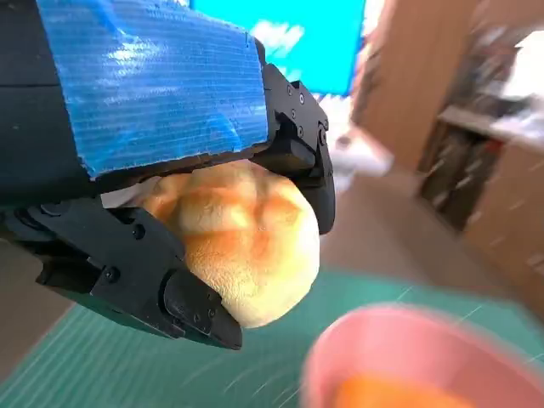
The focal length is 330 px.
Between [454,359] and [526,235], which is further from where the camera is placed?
[526,235]

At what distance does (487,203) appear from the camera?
212.1 centimetres

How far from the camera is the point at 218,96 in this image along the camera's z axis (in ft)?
0.24

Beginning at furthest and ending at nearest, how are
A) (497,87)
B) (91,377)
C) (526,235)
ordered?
1. (497,87)
2. (526,235)
3. (91,377)

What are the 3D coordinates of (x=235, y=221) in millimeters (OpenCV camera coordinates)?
(-12, 5, 109)

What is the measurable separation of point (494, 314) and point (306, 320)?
11.25 inches

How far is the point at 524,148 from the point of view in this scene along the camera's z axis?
6.387 feet

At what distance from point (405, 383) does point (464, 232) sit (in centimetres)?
236.7

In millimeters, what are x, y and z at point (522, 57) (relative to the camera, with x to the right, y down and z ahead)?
(1737, -1028, 2282)

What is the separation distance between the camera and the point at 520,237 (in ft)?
6.01

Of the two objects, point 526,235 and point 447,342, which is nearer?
point 447,342

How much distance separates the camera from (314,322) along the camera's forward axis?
0.38m

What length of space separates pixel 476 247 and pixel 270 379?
2269 millimetres

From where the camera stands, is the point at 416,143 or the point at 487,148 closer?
the point at 487,148

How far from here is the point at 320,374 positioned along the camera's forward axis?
0.734 feet

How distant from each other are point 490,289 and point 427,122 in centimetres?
166.4

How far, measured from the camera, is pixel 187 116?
0.07 m

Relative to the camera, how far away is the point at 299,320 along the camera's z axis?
0.38m

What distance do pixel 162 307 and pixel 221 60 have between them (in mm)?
61

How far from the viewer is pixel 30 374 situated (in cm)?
25.7

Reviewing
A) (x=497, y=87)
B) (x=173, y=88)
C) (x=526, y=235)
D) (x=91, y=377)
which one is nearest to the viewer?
(x=173, y=88)

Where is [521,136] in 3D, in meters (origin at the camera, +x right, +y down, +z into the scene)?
(1.513, -0.421, 1.992)

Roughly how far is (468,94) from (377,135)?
83.6 centimetres
